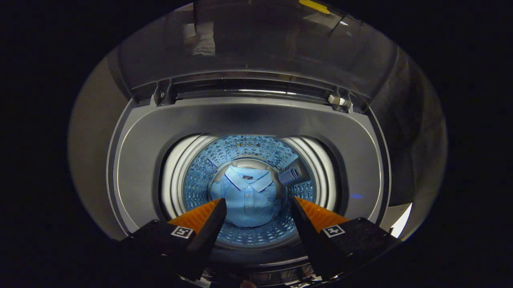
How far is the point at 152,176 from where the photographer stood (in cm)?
14.6

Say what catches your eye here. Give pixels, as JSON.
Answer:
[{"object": "top-loading washing machine", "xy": [133, 159]}, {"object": "light blue collared shirt", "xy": [249, 195]}, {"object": "glass lid", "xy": [256, 44]}, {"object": "small ribbed filter box", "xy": [293, 174]}, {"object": "perforated drum", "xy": [196, 180]}, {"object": "white ring", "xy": [172, 180]}]
